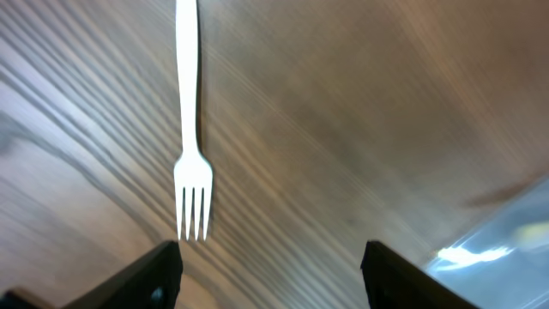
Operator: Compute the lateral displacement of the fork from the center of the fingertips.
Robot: Maybe 0.06 meters left.
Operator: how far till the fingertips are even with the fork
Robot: Approx. 0.10 meters.
